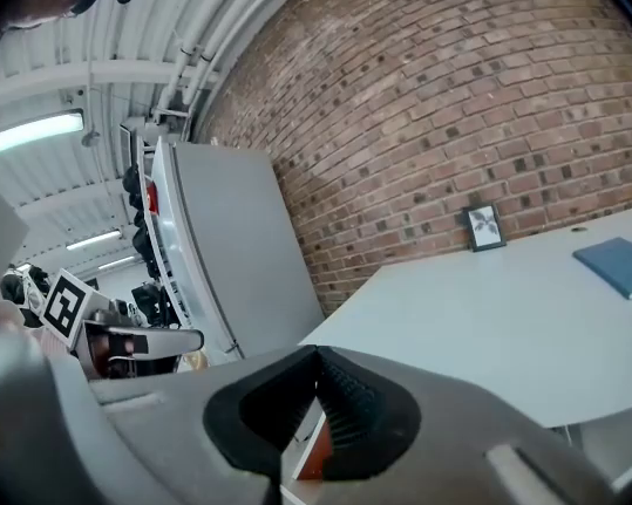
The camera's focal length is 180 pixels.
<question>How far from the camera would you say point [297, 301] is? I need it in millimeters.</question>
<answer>About 842 mm.</answer>
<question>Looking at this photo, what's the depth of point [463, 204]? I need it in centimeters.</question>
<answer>Estimated at 49 cm.</answer>
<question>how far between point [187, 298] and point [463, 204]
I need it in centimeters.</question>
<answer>Estimated: 117 cm.</answer>
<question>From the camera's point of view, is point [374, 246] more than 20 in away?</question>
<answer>yes</answer>
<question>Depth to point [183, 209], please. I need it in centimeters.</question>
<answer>Around 53 cm.</answer>
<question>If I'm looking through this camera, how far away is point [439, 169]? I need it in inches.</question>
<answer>Looks like 20 in.</answer>
